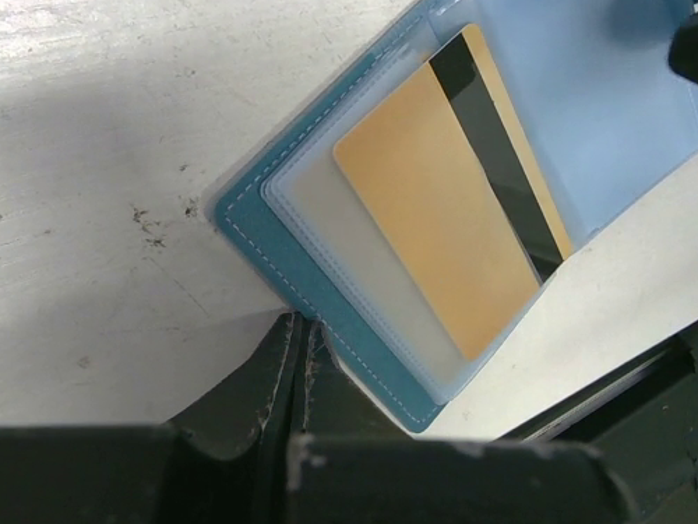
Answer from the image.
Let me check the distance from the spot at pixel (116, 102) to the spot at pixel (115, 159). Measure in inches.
0.5 inches
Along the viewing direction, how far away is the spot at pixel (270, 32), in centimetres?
12.9 centimetres
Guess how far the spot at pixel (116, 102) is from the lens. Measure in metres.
0.116 metres
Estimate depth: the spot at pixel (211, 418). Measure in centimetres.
8.0 centimetres
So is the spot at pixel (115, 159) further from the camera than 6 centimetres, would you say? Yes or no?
Yes
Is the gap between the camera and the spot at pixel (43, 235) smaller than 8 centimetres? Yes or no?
No
